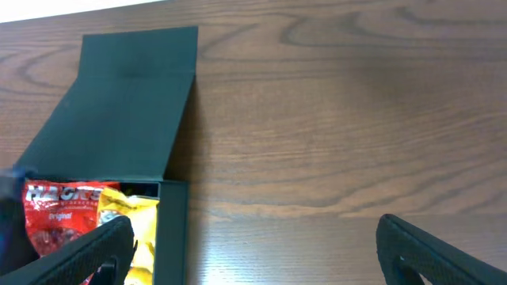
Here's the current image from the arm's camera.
What side-to-side motion aligns the claw with the yellow packet at pixel [136, 207] (metres)? Digits only. Use signs: + is right.
=> -0.127
The yellow packet at pixel [136, 207]: how far in front of the fingers, along the direction the hand points (metres)? Digits only.
=> 0.154
